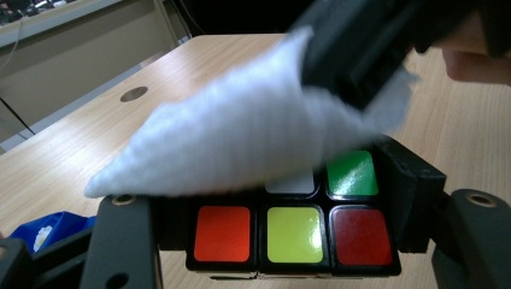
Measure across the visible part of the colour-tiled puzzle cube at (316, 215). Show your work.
Physical span ≈ 5.9 cm
Edges: (191, 221), (387, 212)
Span in pixels = √((387 - 191)² + (221 - 212)²) = 196 px
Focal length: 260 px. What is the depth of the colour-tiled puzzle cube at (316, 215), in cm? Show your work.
Distance from the camera = focal length · physical span / span in pixels = 260 · 5.9 / 196 = 7.8 cm
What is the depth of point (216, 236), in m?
0.075
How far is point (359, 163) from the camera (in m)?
0.085
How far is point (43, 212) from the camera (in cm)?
26.4
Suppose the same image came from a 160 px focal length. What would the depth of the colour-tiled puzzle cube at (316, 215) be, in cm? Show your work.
Distance from the camera = focal length · physical span / span in pixels = 160 · 5.9 / 196 = 4.8 cm
